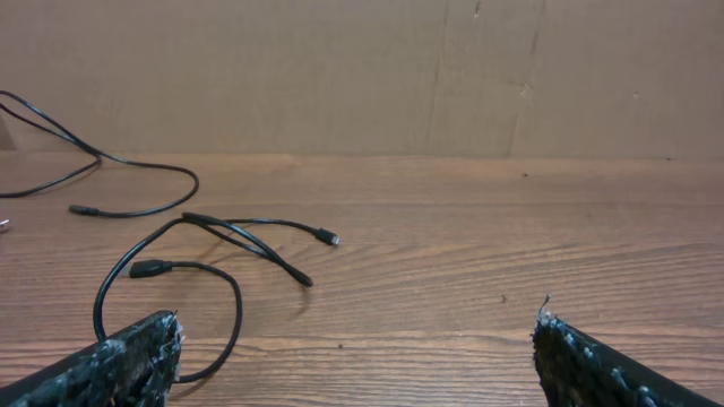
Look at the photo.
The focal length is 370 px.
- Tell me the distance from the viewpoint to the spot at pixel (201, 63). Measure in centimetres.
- Around 54.2 cm.
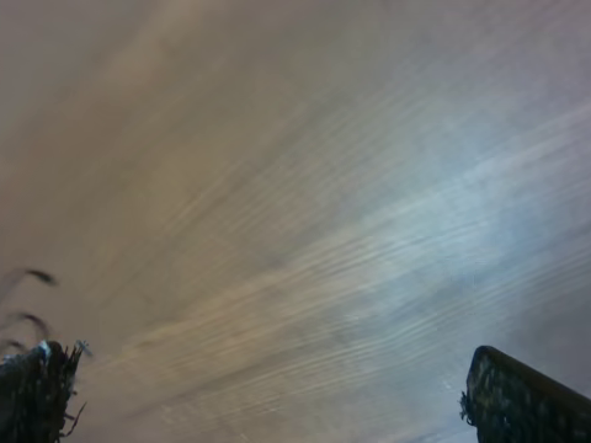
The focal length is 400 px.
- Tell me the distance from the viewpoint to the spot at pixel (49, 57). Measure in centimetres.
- Around 50.4 cm.
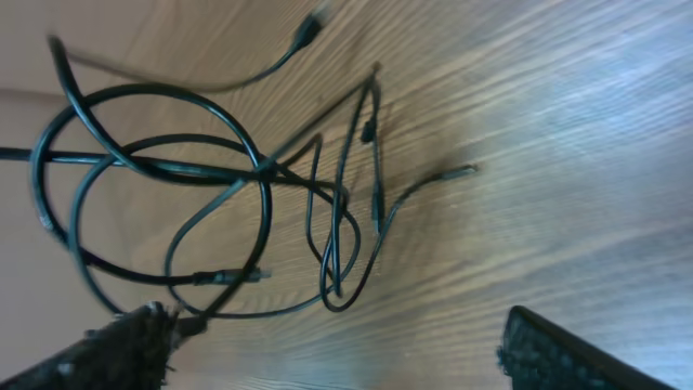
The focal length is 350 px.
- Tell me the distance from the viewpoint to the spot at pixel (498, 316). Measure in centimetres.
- Around 28.8 cm.
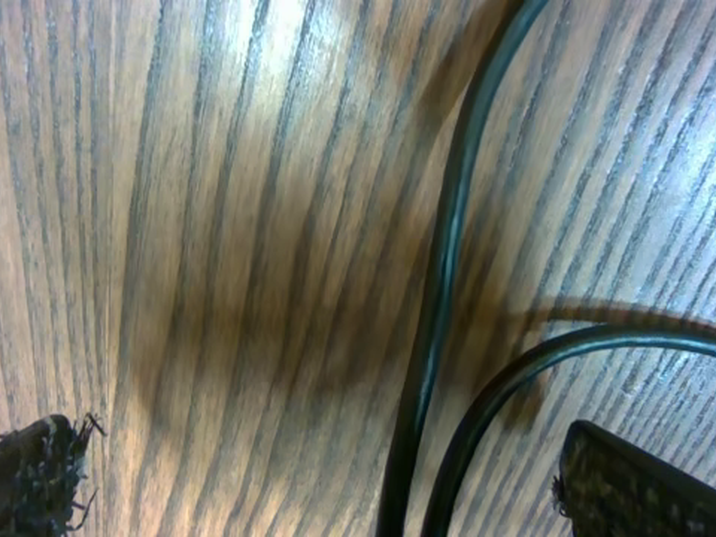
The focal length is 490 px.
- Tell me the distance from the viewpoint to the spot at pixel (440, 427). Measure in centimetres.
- Around 11.4 cm.
